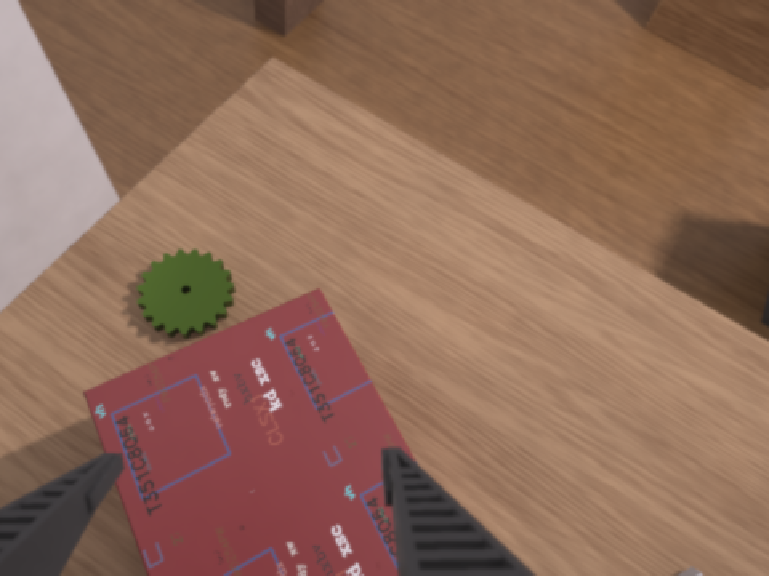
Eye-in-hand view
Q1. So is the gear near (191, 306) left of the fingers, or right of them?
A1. left

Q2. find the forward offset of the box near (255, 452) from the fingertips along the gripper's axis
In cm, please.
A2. around 7.6 centimeters

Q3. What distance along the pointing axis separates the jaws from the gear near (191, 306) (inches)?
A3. around 6.4 inches

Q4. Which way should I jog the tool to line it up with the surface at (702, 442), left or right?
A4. right

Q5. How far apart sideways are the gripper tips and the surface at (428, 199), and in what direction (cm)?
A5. right 7.2 centimeters

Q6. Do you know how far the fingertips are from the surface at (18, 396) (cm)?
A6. around 20.1 centimeters

